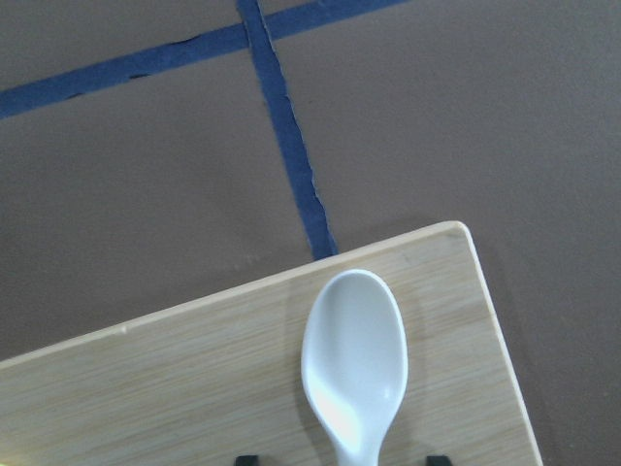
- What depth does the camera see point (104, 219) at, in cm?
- Approx. 16.4 centimetres.
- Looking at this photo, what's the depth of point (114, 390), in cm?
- Approx. 14.7 centimetres.
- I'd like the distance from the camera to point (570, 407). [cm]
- Approx. 16.7 centimetres.
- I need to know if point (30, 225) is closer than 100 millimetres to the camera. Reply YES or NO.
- NO.
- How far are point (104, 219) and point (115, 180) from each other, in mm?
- Approx. 15 millimetres.
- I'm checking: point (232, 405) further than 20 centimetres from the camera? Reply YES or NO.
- NO.
